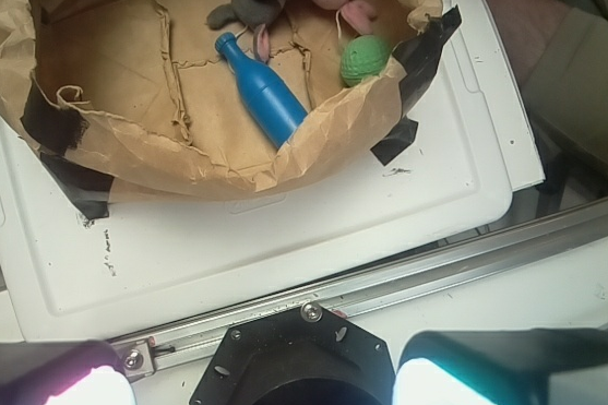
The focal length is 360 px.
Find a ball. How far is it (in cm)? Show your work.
Pixel: (365, 58)
Endpoints: (341, 68), (389, 45)
Size in pixels = √((389 − 341)² + (68 − 45)²) = 53 px
Physical size ≈ 3.9 cm
Distance from the camera = focal length × physical size / size in pixels = 360 × 3.9 / 53 = 26.5 cm
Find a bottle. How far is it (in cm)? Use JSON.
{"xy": [261, 88], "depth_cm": 26.9}
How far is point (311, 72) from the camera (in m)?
0.293
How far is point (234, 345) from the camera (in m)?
0.282
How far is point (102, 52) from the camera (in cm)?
29.1
